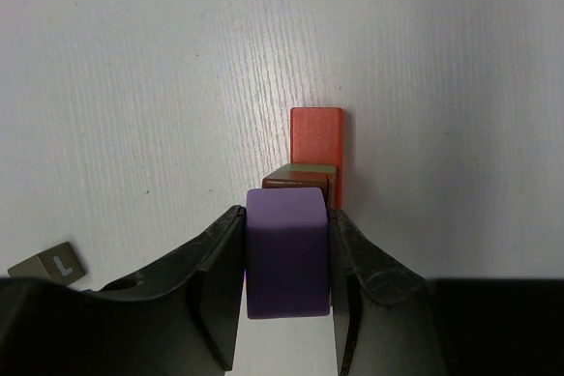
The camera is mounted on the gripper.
### With view-space z negative in front of the camera, would the red bar at (317,142) or the lilac block at (285,253) have a z of greater magnitude? Answer the red bar at (317,142) or the lilac block at (285,253).
the red bar

### If a photographer sorted just the red bar at (317,142) and the lilac block at (285,253) into near and far layers, would the red bar at (317,142) go in the background or the foreground?
the background

### Which of the red bar at (317,142) or the lilac block at (285,253) survives longer if the picture is cropped downward from its top?
the lilac block

